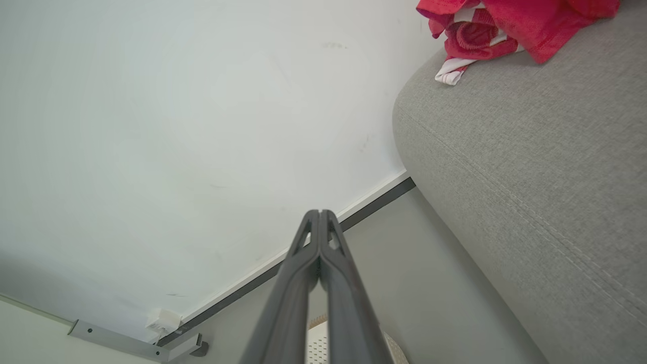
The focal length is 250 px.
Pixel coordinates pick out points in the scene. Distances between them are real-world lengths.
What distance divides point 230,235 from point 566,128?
746 millimetres

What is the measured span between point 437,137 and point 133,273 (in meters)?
0.958

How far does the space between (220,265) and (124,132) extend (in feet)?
1.547

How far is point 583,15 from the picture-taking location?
0.631 feet

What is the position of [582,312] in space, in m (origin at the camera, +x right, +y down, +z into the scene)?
(0.168, 0.072, 0.149)

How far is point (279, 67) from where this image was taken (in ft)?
1.624

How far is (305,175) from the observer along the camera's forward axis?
0.650 meters

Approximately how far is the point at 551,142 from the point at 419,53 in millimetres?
421

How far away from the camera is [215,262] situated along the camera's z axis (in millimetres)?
802

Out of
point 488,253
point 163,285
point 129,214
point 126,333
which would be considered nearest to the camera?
point 488,253

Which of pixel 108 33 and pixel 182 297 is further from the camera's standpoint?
pixel 182 297

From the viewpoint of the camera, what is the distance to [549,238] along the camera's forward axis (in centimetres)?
16.9

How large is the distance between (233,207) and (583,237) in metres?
0.677

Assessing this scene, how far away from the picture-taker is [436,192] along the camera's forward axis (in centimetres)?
32.6

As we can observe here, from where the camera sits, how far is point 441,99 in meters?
0.307

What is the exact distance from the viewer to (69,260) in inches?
28.74

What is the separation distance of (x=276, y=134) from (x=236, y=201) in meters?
0.224

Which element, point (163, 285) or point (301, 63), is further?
point (163, 285)

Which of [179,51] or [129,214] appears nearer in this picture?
[179,51]

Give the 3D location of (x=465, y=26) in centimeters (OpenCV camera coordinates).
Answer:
(15.8, -19.4, 26.3)

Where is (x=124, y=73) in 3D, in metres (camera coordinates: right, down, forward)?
(-0.390, -0.254, 0.468)

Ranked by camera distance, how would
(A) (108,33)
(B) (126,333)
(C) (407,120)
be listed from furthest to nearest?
1. (B) (126,333)
2. (A) (108,33)
3. (C) (407,120)

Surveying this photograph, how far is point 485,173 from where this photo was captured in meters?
0.226
